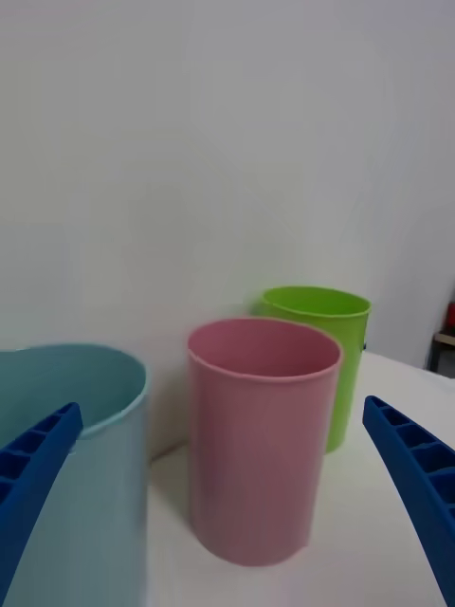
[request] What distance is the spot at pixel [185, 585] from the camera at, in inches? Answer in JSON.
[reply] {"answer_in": 14.4}
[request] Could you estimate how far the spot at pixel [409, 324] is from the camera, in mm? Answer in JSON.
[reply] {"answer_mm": 1193}
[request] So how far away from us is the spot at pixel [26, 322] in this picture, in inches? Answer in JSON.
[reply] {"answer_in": 14.5}
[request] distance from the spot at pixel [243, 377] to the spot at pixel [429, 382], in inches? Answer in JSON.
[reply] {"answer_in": 25.1}
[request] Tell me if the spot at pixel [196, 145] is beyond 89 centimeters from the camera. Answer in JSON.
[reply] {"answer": false}
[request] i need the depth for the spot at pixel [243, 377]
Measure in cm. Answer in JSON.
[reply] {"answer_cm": 31.9}
